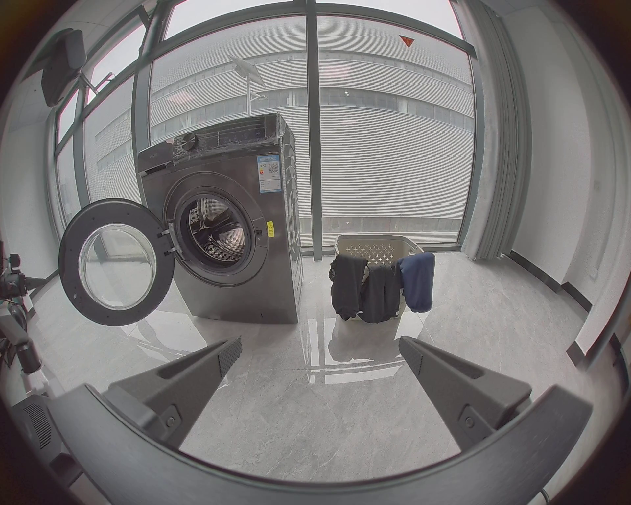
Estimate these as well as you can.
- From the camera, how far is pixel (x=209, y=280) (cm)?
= 66.5
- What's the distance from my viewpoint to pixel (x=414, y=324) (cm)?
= 73.5
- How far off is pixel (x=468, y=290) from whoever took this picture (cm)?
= 90.0
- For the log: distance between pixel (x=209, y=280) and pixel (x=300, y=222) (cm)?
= 84.1
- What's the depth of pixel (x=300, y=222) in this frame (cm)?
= 134.3
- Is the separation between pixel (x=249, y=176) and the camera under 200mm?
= no
